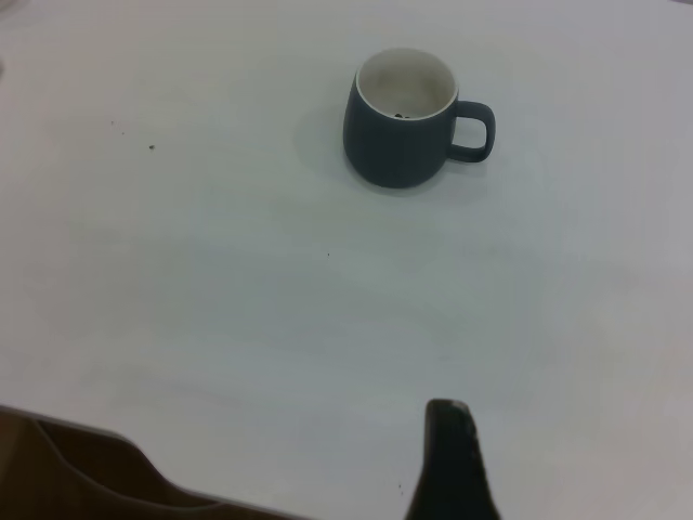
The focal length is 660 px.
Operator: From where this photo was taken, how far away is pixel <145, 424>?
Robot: 46.7 centimetres
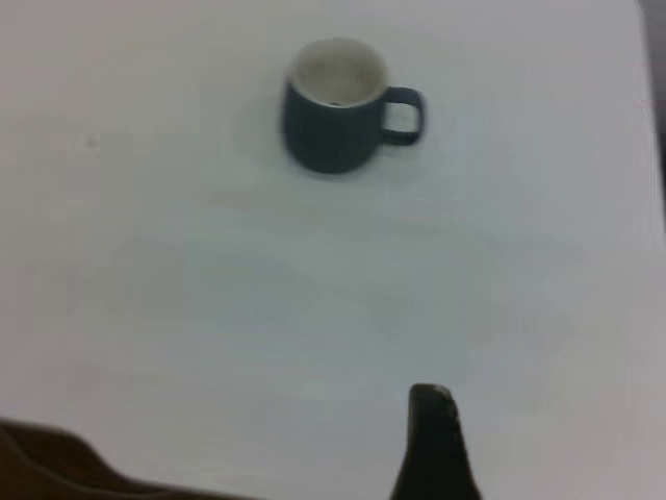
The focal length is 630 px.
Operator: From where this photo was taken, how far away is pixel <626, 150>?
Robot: 60.3 centimetres
